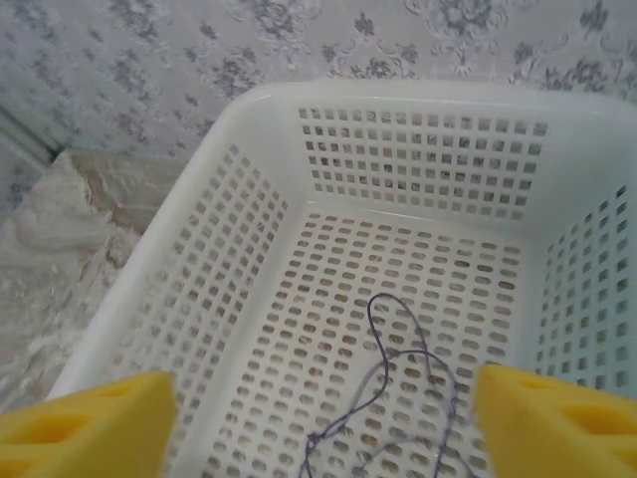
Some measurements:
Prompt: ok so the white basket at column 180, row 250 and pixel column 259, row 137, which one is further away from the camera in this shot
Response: pixel column 259, row 137

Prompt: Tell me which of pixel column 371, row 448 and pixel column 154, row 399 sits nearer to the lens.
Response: pixel column 154, row 399

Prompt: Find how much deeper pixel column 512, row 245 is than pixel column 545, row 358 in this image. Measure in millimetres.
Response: ~65 mm

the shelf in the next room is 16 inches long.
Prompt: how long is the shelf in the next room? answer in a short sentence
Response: the shelf is 16 inches long.

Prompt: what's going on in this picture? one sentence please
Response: a gripper with yellow fingers is over a white plastic basket with a thin purple cord lying in it, next to a wall with floral wallpaper.

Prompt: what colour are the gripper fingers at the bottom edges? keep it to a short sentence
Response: the gripper fingers are yellow.

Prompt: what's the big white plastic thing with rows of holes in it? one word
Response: basket

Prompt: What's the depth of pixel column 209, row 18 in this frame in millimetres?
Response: ~263 mm

